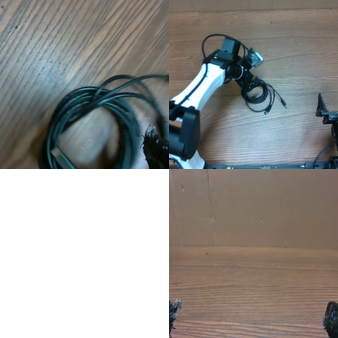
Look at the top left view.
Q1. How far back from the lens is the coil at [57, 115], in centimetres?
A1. ~17.0 cm.

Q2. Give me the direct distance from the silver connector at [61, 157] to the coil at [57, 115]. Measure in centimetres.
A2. ~4.4 cm.

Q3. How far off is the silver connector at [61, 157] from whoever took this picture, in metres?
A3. ~0.154 m.

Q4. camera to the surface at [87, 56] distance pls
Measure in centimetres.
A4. ~19.2 cm.

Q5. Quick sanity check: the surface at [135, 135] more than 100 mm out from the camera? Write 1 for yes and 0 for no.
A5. 1

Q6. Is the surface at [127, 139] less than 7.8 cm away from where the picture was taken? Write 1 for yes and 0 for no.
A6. 0

